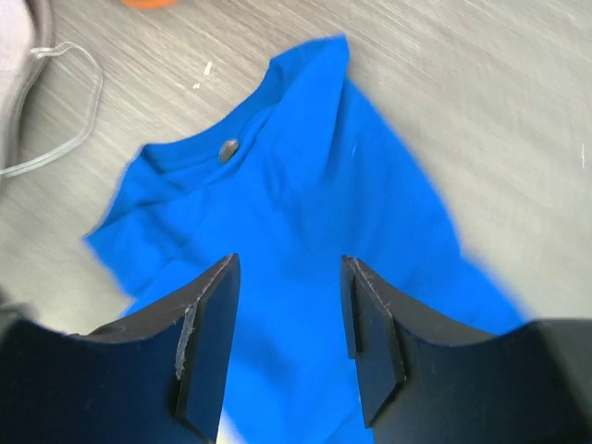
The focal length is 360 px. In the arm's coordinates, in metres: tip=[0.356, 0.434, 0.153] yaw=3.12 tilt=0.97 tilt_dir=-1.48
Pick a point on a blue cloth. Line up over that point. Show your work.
Blue cloth: at (319, 185)
Spot straight below the gripper: (321, 259)
Gap right in the image ≈ -0.001 m
Gap up in the image ≈ 0.056 m
Image right, in the arm's axes = (cos(yaw), sin(yaw)) = (cos(3.12), sin(3.12)) = (-1.000, 0.022)
Image up, in the arm's axes = (-sin(yaw), cos(yaw)) = (-0.022, -1.000)
Move = gap right × image right + gap up × image up = -0.001 × (-1.000, 0.022) + 0.056 × (-0.022, -1.000) = (0.000, -0.056) m
Target = tip + move = (0.356, 0.434) + (0.000, -0.056) = (0.356, 0.378) m
Distance to move = √(0.000² + (-0.056)²) = 0.056 m
Lined up before the move (within 0.02 m)? 0.056 ≥ 0.02, so no
